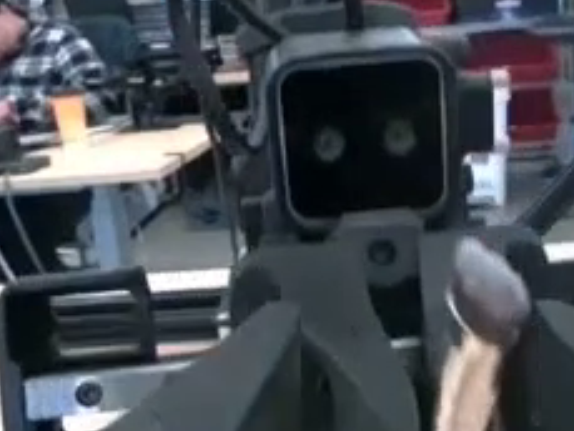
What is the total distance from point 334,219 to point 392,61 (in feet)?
0.148

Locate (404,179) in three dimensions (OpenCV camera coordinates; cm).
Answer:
(3.3, -1.0, 22.0)

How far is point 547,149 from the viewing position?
3745 mm

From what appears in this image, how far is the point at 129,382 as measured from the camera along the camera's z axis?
0.636ft

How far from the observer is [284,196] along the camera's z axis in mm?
221

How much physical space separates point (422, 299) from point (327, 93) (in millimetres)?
68

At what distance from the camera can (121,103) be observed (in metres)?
2.577

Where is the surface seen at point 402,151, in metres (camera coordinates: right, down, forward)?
(0.032, -0.017, 0.218)

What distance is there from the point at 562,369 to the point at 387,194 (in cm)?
13.4

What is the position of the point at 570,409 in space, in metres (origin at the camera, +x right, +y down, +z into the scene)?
(0.031, 0.021, 0.087)

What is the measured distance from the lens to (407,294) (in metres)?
0.174

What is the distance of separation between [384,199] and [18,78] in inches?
100.30

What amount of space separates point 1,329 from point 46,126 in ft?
7.527

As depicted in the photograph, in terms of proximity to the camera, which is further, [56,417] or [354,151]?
[354,151]

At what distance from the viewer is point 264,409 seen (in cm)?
8.0

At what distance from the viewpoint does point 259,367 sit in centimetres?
8.4

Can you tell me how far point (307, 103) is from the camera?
21.4cm

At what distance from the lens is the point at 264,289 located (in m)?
0.179

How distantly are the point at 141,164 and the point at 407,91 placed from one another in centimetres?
180.0
